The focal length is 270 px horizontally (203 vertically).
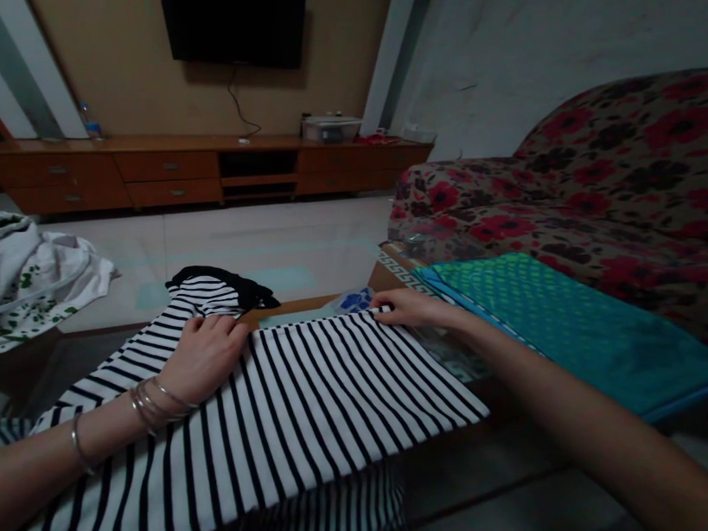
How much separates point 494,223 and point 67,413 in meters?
1.102

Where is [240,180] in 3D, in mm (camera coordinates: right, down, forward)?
(-685, -682, 1502)

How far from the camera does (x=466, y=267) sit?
1.911 feet

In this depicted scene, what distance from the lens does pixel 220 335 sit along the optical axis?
29.1 cm

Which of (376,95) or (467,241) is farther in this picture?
(376,95)

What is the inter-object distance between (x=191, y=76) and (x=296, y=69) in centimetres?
68.2

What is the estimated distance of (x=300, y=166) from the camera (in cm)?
163.1

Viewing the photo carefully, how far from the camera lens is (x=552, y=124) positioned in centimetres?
127.0

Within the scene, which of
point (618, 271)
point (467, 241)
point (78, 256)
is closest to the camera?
point (78, 256)

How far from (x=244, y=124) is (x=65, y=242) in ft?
5.542

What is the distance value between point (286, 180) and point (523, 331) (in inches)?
63.47

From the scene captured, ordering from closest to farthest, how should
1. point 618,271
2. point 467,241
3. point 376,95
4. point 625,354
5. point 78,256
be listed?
point 78,256 → point 625,354 → point 618,271 → point 467,241 → point 376,95

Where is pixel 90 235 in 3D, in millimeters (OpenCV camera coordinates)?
(-1789, -266, 1469)

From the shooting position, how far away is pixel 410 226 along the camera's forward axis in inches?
48.67

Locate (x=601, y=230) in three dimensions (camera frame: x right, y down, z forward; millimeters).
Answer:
(708, -142, 1000)

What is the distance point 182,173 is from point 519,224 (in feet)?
5.087

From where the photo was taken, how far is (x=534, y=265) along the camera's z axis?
0.614 m

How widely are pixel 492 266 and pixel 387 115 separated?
84.68 inches

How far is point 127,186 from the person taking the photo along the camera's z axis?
47.55 inches

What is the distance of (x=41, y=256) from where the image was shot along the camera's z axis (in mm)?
300

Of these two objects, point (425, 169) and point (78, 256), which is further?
point (425, 169)

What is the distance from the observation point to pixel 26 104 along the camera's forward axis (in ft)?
3.073

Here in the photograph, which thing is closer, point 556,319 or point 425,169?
point 556,319
